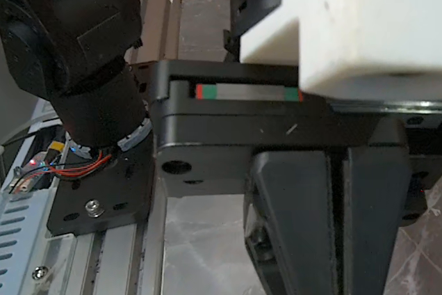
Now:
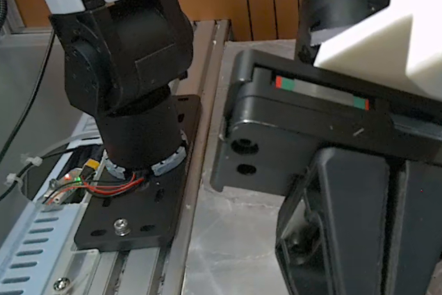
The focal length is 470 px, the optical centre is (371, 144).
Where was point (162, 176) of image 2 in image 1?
[130, 151]
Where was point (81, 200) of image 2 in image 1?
[50, 185]
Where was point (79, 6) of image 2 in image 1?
out of view
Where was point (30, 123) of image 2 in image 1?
out of view
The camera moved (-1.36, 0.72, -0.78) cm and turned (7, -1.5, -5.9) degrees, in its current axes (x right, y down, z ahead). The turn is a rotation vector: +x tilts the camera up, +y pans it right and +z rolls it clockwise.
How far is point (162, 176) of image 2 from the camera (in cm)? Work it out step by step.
Same point in image 1: (130, 151)
Lens distortion: small
With the camera's turn undone = (130, 151) rotated by (-7, 1.5, 5.9) degrees = (142, 184)
Shift in x = 142 - 162 = -20 px
Pixels from centre = 142 - 371 = -229 px
Depth = (focal length * move right - pixels from centre * move ahead) / shift = (470 * (-1.36) - (-229) * (-0.78)) / (-20) = (-639.2 - 178.62) / (-20) = -817.82 / (-20) = 40.9 cm
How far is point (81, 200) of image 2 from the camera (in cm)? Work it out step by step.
Same point in image 1: (50, 185)
Lens distortion: small
With the camera's turn undone = (50, 185) rotated by (-7, 1.5, 5.9) degrees = (58, 210)
Shift in x = 58 - 81 = -23 px
Pixels from centre = 58 - 371 = -313 px
Depth = (focal length * move right - pixels from centre * move ahead) / shift = (470 * (-1.36) - (-313) * (-0.78)) / (-23) = (-639.2 - 244.14) / (-23) = -883.34 / (-23) = 38.4 cm
